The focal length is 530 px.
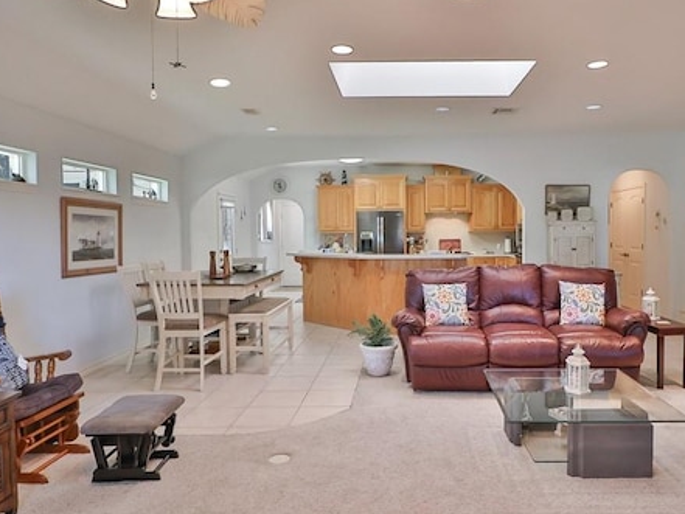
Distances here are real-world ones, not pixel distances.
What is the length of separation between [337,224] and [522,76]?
5.99 metres

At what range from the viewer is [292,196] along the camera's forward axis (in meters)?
10.8

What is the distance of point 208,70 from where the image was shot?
425cm

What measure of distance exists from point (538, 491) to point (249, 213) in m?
9.31

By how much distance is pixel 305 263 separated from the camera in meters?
7.61

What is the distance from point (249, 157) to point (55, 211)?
9.14 ft

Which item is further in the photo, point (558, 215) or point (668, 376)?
point (558, 215)

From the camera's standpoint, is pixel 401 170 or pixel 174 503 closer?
pixel 174 503

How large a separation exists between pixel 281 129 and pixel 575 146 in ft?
12.3

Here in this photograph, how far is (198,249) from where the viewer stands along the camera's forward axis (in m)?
7.74

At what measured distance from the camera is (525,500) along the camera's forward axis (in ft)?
7.81

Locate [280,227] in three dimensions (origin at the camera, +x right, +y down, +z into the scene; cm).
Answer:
(-135, -66, 1194)

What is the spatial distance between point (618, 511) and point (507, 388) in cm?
96

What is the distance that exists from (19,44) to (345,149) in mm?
3879

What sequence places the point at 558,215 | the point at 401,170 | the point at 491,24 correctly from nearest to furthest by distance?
the point at 491,24 → the point at 558,215 → the point at 401,170

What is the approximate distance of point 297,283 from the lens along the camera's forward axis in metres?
11.8

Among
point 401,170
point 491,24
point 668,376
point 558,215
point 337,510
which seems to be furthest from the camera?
point 401,170

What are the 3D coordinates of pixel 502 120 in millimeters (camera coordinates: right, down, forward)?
(1820, -1552, 5820)

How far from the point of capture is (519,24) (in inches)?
125

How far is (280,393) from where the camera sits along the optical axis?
4.29 m

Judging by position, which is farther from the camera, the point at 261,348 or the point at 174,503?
the point at 261,348

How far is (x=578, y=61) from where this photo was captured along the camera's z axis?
3.81m

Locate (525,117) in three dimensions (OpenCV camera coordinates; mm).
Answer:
(2037, -1553, 5666)
